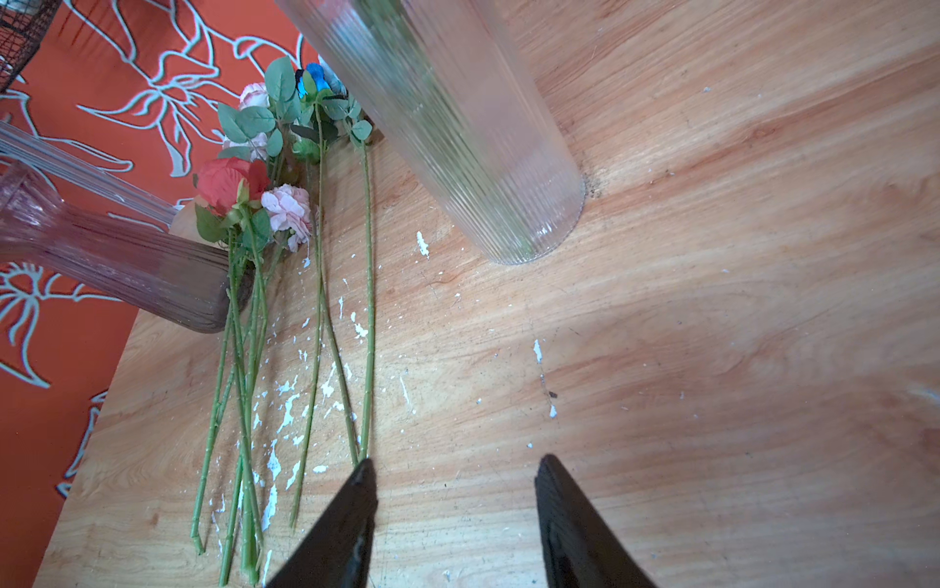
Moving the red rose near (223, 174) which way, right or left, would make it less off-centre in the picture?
right
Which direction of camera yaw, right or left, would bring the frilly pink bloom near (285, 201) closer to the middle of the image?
left
